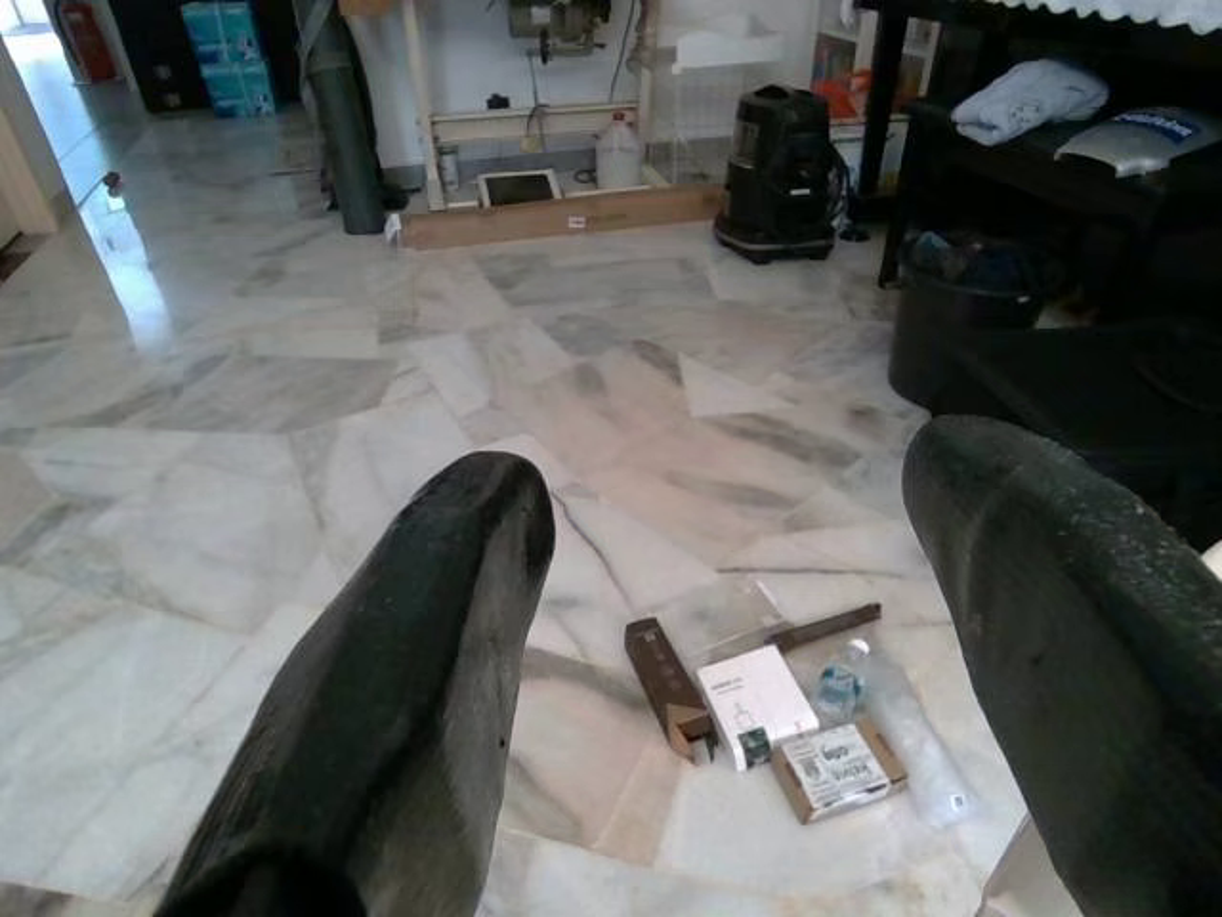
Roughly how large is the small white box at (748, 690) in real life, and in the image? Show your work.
Actual size ~ 11.5 cm
Edge pixels: (732, 658), (775, 743)
Size in pixels = sqrt((775 - 732)**2 + (743 - 658)**2) = 95 px
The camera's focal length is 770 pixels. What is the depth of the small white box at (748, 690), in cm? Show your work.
Depth = focal length * actual size / size in pixels = 770 * 11.5 / 95 = 93.2 cm
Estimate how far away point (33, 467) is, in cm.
134.0
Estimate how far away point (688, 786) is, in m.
0.864
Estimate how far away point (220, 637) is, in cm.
104.0
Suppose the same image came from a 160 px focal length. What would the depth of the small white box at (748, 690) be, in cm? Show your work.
Depth = focal length * actual size / size in pixels = 160 * 11.5 / 95 = 19.4 cm
